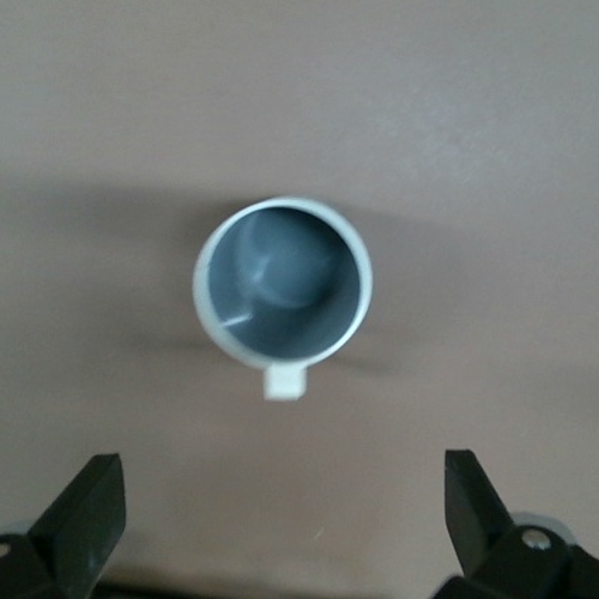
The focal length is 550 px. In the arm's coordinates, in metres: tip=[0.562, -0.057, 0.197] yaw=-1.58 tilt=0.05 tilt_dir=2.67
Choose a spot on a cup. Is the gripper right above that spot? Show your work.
Cup: pixel (283, 275)
Spot straight below the gripper: (306, 312)
Offset right in the image ≈ -0.015 m
Offset up in the image ≈ 0.022 m
Image right, in the arm's axes = (cos(yaw), sin(yaw)) = (cos(-1.58), sin(-1.58)) = (-0.009, -1.000)
Image up, in the arm's axes = (-sin(yaw), cos(yaw)) = (1.000, -0.009)
Move = offset right × image right + offset up × image up = -0.015 × (-0.009, -1.000) + 0.022 × (1.000, -0.009) = (0.022, 0.015) m
New position = tip + move = (0.562, -0.057) + (0.022, 0.015) = (0.584, -0.042) m
Distance to move = √(0.022² + 0.015²) = 0.027 m
Lined up (within 0.02 m)? 0.027 ≥ 0.02, so no
